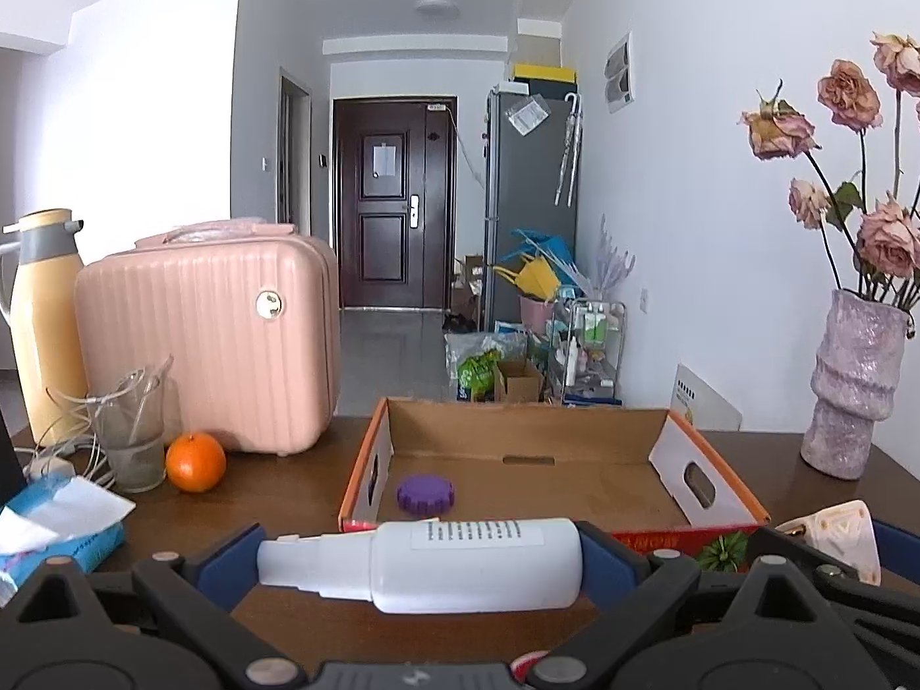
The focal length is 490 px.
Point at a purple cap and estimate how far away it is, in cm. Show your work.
Pixel: (425, 493)
Edges: (395, 496), (454, 496)
Apparent span = 454 - 395 = 59 px
True span ≈ 5.4 cm
Depth = focal length * true span / apparent span = 490 * 5.4 / 59 = 44.8 cm
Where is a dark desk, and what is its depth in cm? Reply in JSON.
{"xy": [290, 495], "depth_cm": 46.8}
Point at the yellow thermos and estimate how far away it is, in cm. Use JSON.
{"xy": [43, 317], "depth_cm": 47.7}
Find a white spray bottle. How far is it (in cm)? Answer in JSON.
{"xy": [455, 565], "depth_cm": 11.9}
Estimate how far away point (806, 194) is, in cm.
43.1
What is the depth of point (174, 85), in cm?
211.1
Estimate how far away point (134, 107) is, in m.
2.15
